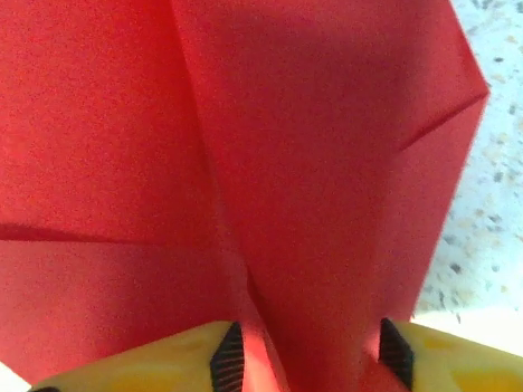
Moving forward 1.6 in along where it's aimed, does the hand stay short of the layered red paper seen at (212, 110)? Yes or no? no
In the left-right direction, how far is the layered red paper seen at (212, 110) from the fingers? left 0.020 m
